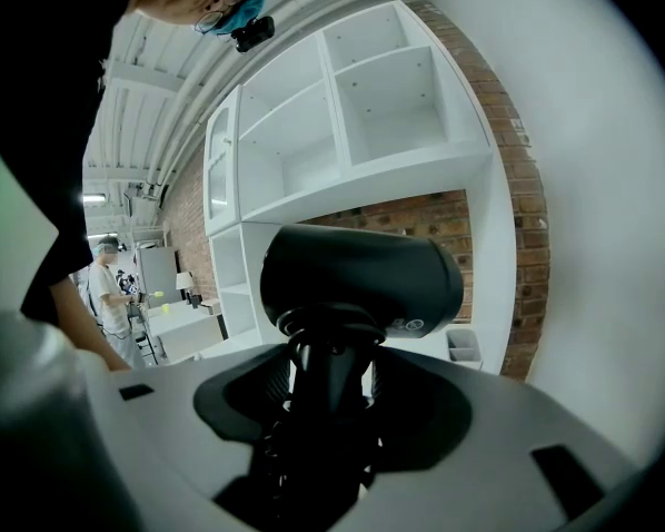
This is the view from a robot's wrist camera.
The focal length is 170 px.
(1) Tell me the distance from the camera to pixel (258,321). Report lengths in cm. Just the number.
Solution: 57.5
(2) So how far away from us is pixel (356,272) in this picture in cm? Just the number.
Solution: 9.7
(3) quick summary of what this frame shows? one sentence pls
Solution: A wide-angle indoor view with a black cylindrical device on a grey mount up front, a white shelving unit against a brick wall behind it, and people on the left.
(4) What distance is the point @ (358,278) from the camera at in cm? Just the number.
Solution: 9.7
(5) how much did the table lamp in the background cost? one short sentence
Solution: Can't tell its price from a photo.
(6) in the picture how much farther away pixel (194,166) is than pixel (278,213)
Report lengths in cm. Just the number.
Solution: 92.9
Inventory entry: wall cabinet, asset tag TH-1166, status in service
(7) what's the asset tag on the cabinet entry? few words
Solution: Asset tag TH-1166
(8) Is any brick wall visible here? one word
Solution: Yes
